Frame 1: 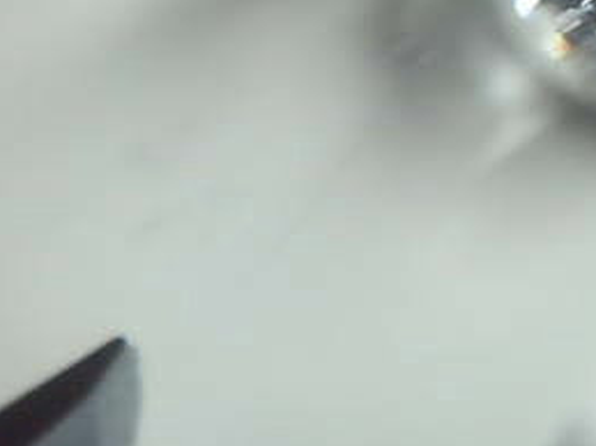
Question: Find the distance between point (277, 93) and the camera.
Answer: Approximately 0.180 m.

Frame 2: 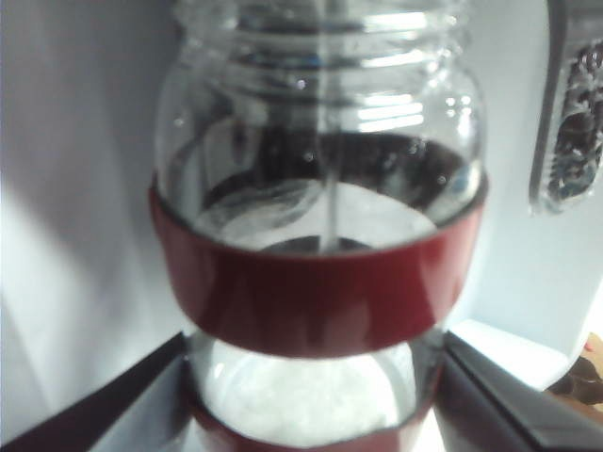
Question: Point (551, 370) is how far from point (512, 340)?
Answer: That's roughly 0.026 m.

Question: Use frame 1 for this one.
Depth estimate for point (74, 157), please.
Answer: That's 0.170 m.

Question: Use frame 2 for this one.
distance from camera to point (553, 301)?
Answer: About 0.229 m from the camera.

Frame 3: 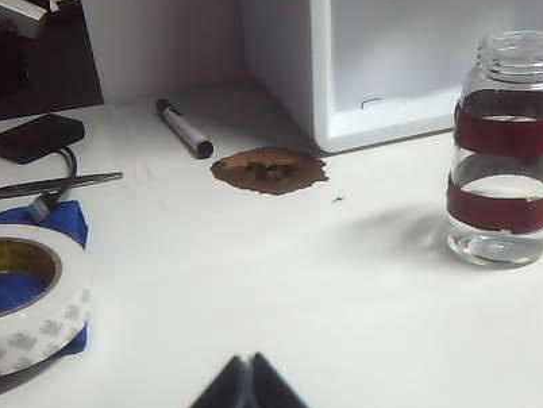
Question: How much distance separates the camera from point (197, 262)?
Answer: Depth: 0.417 m.

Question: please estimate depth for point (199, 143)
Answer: The camera is 0.559 m from point (199, 143).

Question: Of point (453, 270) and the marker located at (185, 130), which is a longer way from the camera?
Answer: The marker located at (185, 130), I'd say.

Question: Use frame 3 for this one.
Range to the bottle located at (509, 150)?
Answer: It's roughly 0.343 m from the lens.

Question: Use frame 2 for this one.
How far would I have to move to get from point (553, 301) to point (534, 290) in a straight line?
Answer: The distance is about 0.010 m.

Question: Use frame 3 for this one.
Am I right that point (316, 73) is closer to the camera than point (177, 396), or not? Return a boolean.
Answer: False

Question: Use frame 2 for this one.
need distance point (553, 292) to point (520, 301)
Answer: Approximately 0.018 m.

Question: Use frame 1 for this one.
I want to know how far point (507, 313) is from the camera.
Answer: I'd say 0.162 m.

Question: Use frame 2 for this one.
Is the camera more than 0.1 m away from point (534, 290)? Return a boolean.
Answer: True

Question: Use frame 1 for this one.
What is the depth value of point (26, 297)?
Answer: Point (26, 297) sits about 0.157 m away.

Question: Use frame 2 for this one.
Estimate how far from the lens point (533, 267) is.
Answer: That's 0.225 m.

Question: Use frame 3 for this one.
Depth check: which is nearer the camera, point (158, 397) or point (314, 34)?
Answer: Looks like point (158, 397).

